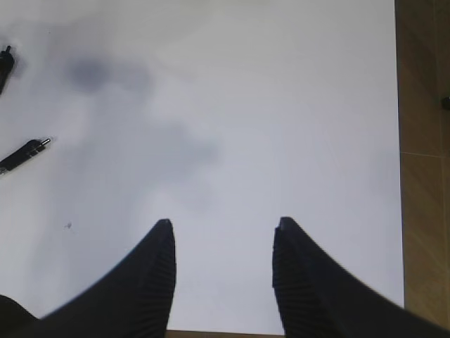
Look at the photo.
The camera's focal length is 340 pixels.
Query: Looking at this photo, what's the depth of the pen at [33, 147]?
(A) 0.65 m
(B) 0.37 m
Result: (B)
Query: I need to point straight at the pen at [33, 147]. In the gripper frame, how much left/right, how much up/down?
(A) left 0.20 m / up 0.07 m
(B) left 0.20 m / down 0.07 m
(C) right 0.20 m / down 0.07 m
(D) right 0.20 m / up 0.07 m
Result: (B)
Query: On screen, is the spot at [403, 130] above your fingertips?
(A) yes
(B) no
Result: (A)
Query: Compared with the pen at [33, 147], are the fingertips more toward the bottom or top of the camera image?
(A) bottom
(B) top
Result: (A)
